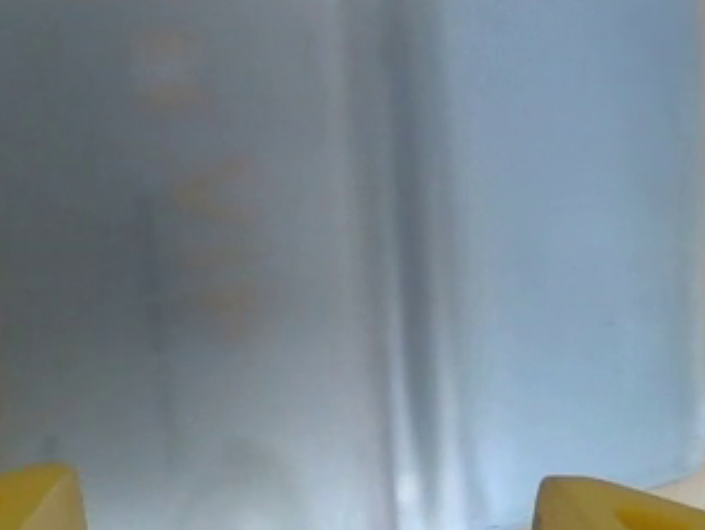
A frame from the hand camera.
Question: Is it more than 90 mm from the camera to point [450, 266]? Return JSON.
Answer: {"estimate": true}

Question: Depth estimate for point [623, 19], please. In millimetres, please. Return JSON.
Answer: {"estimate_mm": 157}

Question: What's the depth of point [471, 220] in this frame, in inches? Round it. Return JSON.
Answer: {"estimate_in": 6}

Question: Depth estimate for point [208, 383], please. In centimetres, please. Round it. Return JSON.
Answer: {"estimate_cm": 13}

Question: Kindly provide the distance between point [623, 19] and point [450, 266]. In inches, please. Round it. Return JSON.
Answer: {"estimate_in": 2}

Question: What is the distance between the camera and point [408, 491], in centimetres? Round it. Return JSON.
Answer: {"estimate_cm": 15}

